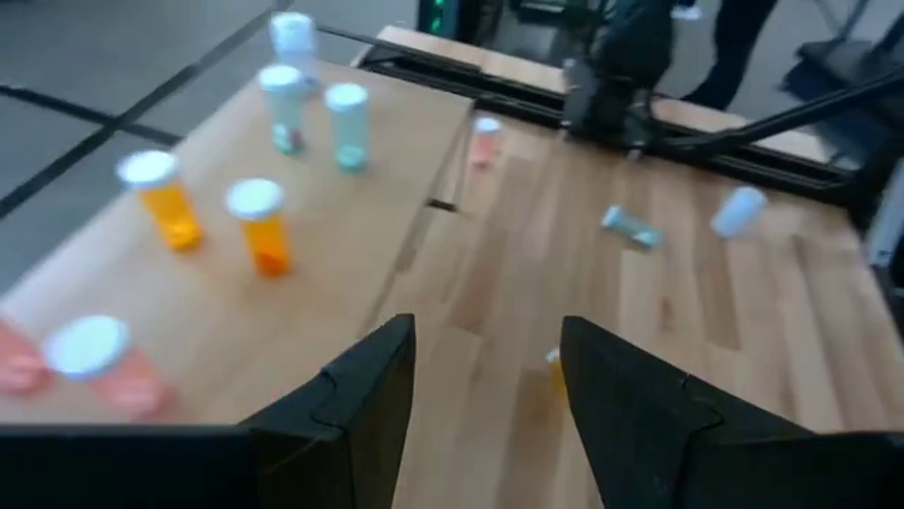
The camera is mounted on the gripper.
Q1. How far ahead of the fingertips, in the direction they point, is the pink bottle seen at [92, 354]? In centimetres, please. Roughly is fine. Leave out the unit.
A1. 6

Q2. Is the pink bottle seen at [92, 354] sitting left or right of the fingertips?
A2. left

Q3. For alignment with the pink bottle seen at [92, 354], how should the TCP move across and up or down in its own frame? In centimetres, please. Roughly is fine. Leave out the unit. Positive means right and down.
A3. [-15, 4]

